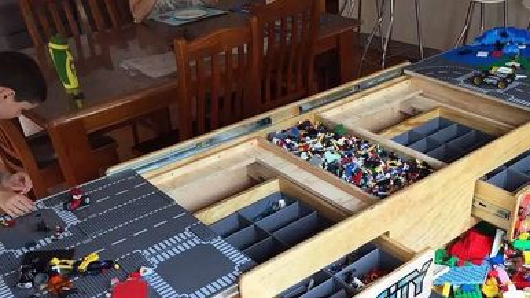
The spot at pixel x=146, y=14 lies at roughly 4.82 m from the camera.
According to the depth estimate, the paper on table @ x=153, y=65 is 4.18 m from the camera.
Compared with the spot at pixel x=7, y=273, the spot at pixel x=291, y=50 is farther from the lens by 1.55 m.
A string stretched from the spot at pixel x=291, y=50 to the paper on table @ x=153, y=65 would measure 0.68 m.
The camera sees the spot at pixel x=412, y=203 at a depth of 3.19 m.
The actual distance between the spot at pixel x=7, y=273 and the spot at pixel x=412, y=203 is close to 1.40 m.
